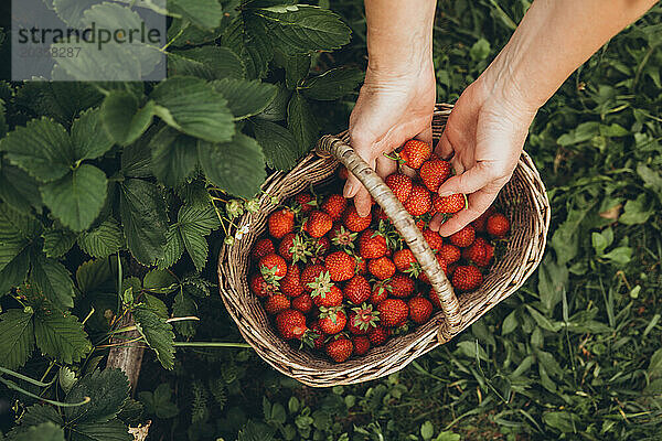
the woven basket handle at (x=402, y=227) observed depth	32 inches
